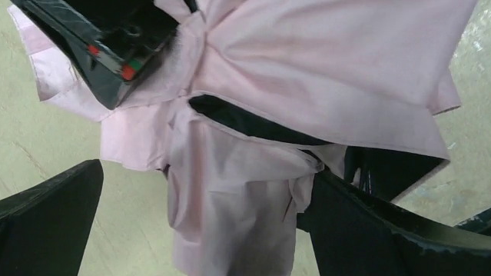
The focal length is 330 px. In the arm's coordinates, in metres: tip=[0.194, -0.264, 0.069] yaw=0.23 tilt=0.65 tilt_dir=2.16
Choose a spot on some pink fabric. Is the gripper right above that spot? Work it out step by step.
Pink fabric: at (319, 37)
Where the gripper would land: (199, 166)
Offset right in the image ≈ 0.046 m
Offset up in the image ≈ 0.058 m
Image right, in the arm's axes = (cos(yaw), sin(yaw)) = (cos(0.23), sin(0.23)) = (0.974, 0.228)
Image up, in the arm's axes = (-sin(yaw), cos(yaw)) = (-0.228, 0.974)
Move = offset right × image right + offset up × image up = 0.046 × (0.974, 0.228) + 0.058 × (-0.228, 0.974) = (0.032, 0.067) m
New position = tip + move = (0.194, -0.264) + (0.032, 0.067) = (0.226, -0.197) m
Distance to move = √(0.032² + 0.067²) = 0.074 m
Lined up (within 0.02 m)? 0.074 ≥ 0.02, so no
